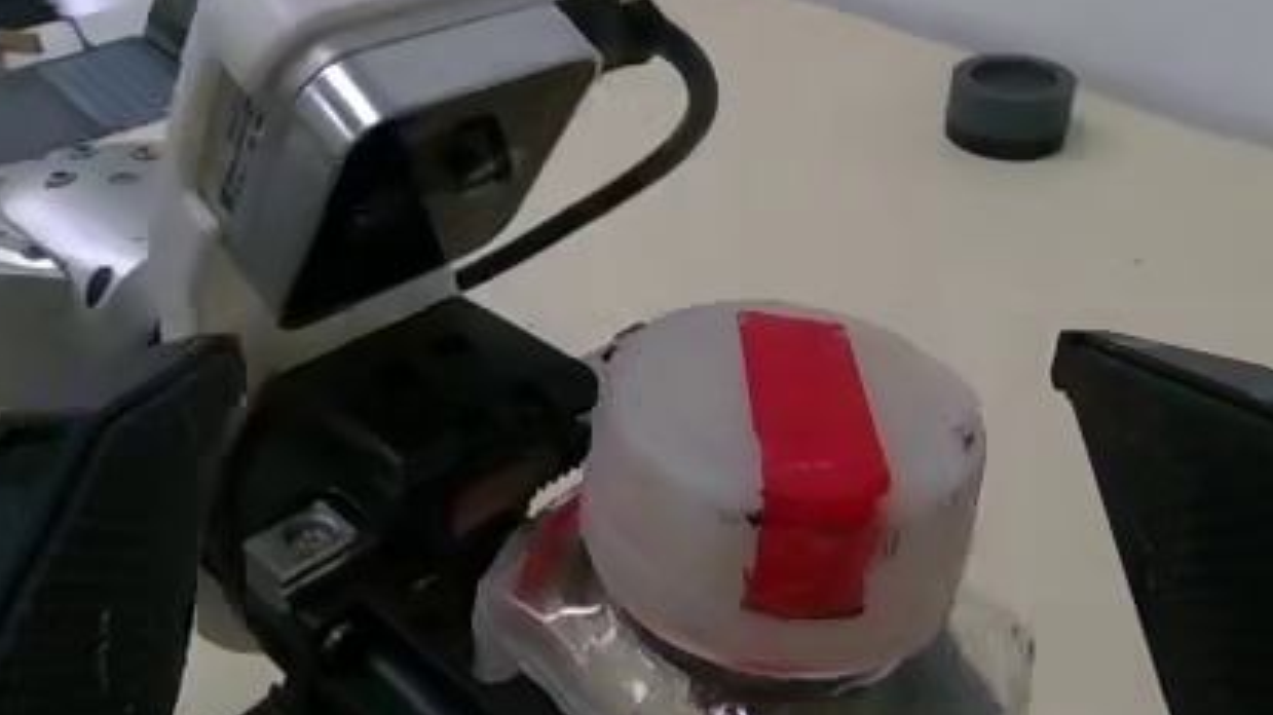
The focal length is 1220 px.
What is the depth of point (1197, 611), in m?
0.084
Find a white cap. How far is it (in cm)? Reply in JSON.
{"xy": [784, 457], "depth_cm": 9.8}
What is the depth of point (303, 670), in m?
0.146
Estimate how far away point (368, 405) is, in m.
0.164
